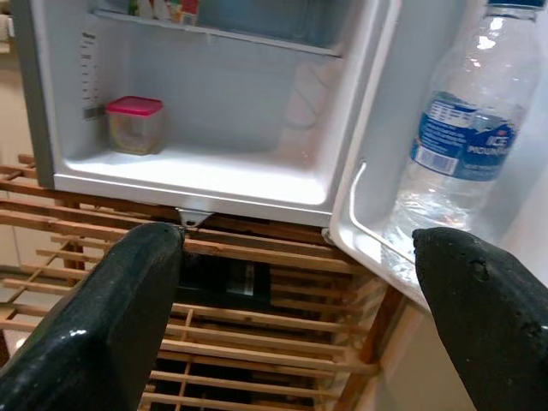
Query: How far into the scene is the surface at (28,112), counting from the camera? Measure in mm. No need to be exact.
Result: 417 mm
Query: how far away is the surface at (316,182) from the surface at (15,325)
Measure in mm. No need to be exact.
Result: 486 mm
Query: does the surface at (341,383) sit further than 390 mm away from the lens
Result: yes
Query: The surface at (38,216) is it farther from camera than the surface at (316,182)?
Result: no
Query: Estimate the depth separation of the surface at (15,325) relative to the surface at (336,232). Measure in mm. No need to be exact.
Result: 164 mm
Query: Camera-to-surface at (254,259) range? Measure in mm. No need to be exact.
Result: 431 mm
